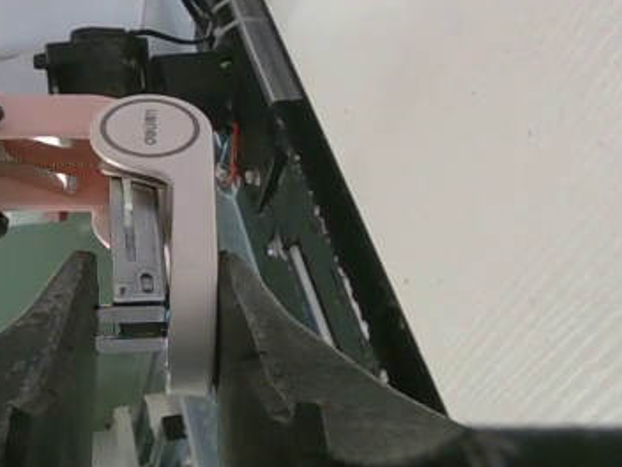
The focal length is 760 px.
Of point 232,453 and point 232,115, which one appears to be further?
point 232,115

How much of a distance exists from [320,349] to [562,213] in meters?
0.217

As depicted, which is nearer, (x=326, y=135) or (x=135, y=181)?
(x=135, y=181)

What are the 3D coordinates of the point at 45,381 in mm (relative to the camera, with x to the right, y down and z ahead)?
(-29, 16, 81)

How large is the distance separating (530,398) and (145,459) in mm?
884

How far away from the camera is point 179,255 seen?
0.436ft

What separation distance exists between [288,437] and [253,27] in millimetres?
501

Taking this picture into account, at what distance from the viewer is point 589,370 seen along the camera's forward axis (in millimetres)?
292

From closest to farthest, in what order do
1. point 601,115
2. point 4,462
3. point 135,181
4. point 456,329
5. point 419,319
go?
point 4,462 → point 135,181 → point 601,115 → point 456,329 → point 419,319

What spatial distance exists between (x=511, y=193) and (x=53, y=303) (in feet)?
0.794

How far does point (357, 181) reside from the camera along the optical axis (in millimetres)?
436

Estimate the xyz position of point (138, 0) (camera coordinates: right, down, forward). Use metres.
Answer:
(-0.201, -0.272, 0.853)

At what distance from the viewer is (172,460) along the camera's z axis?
98.2cm

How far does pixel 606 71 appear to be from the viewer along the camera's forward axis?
26.6 cm

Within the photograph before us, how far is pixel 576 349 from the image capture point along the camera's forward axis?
29.7 centimetres

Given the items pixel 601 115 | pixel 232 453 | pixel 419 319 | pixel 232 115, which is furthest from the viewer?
pixel 232 115

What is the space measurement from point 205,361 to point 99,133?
56mm

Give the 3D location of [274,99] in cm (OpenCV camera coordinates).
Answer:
(-2.6, -9.0, 51.1)

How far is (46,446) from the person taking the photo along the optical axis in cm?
6.9

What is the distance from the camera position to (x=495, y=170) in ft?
1.068

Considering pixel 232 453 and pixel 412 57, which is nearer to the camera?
pixel 232 453

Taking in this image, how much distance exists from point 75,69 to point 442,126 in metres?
0.277

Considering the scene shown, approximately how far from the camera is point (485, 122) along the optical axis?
32.7cm
